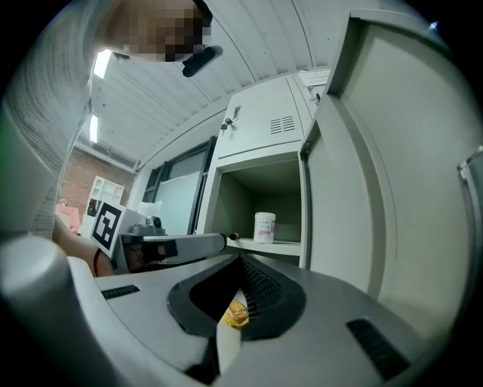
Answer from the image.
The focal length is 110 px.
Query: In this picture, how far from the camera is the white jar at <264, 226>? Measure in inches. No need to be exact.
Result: 11 inches
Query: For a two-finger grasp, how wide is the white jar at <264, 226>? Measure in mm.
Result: 50 millimetres
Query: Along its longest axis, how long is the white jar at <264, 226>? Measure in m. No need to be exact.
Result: 0.08 metres
